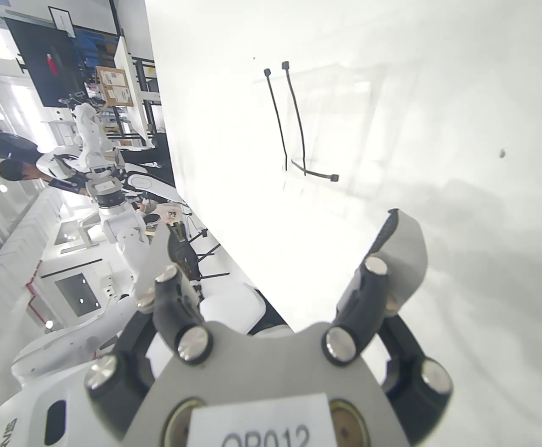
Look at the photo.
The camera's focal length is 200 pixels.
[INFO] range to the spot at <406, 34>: 0.115 metres.
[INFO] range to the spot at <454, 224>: 0.116 metres.
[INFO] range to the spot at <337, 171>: 0.173 metres.
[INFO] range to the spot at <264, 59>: 0.212 metres.
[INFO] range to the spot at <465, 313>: 0.121 metres.
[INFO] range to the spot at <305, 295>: 0.250 metres.
